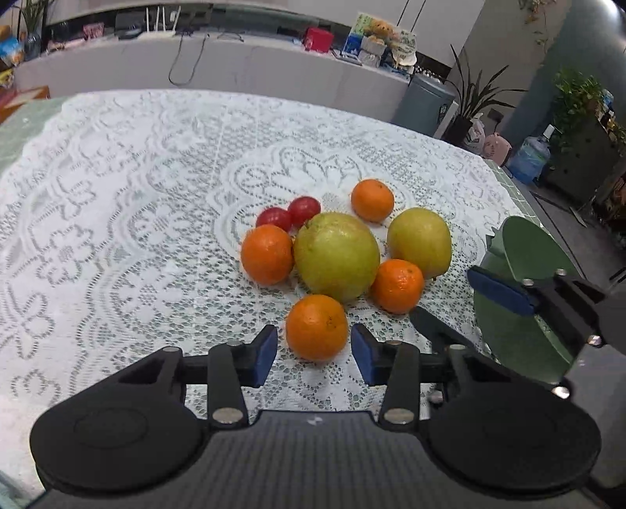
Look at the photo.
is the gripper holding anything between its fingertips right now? No, nothing is held between the fingertips.
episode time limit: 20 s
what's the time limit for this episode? 20 s
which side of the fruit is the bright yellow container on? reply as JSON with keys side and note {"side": "right", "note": "the container is green, not bright yellow"}
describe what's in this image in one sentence A black gripper with blue fingertips is in front of a table with a white lace cloth, where a cluster of orange, yellow-green and red fruit sits beside a green container.
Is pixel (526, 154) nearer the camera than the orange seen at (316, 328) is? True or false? False
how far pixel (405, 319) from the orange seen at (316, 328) 10.5 centimeters
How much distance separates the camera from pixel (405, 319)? 24.7 centimeters
